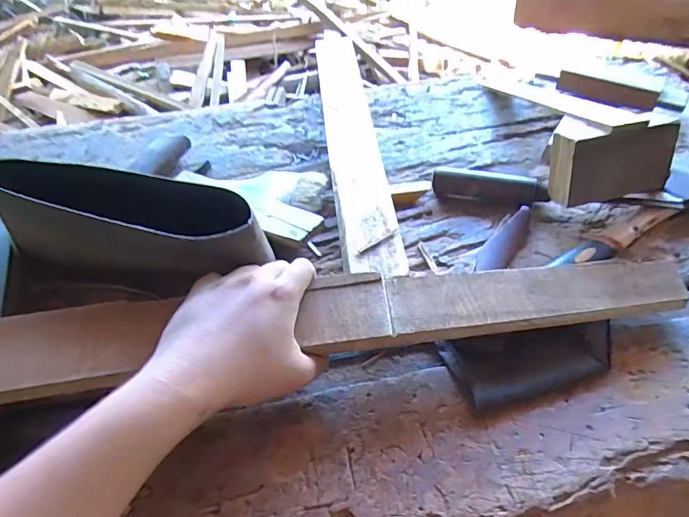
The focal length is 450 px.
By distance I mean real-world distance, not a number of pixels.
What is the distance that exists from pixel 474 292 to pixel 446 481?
0.141 meters

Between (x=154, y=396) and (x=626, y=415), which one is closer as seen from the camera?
(x=154, y=396)

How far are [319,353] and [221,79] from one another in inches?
54.95

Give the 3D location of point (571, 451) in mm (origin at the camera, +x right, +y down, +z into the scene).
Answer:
(159, 135, 297)

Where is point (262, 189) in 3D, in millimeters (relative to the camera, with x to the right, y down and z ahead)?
(-88, -75, 497)

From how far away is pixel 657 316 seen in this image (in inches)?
14.20

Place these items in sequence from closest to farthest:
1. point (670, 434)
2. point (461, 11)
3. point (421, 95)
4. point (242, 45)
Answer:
point (670, 434) → point (421, 95) → point (242, 45) → point (461, 11)

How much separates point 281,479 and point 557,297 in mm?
250

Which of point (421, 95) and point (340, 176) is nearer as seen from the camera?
point (340, 176)

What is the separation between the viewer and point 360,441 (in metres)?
0.325

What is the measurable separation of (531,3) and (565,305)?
1530mm

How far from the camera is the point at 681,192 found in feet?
1.375

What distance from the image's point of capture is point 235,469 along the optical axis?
326 mm

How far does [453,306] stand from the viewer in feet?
1.136

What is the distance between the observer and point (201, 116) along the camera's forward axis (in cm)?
64.4

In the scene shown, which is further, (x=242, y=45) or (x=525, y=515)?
(x=242, y=45)

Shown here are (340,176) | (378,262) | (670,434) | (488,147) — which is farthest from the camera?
(488,147)

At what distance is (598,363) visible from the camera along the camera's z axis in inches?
13.18

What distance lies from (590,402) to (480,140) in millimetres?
348

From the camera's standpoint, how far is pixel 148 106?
1433 mm

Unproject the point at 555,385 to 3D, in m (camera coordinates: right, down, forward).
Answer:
(0.163, 0.097, 0.328)

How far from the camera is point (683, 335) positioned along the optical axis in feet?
1.126

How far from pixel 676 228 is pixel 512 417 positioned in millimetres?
270
